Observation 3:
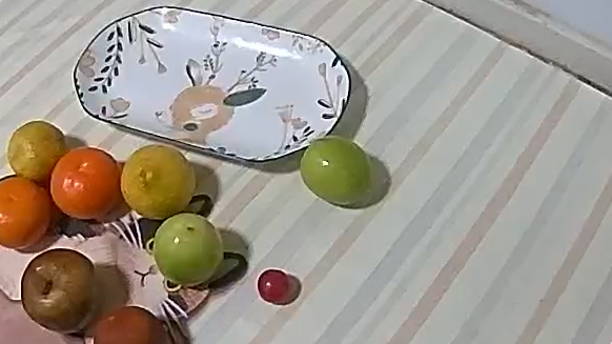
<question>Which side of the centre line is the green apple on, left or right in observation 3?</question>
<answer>left</answer>
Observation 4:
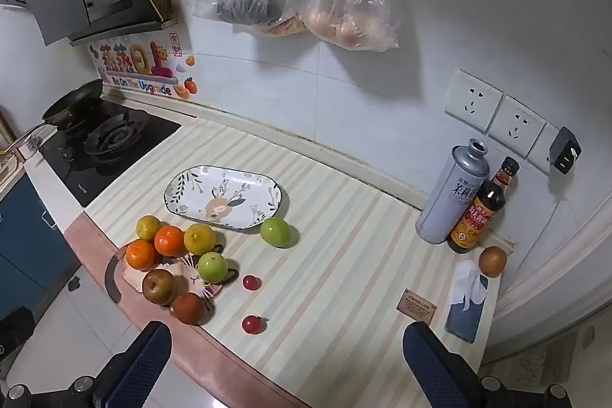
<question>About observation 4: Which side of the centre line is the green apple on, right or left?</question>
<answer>left</answer>
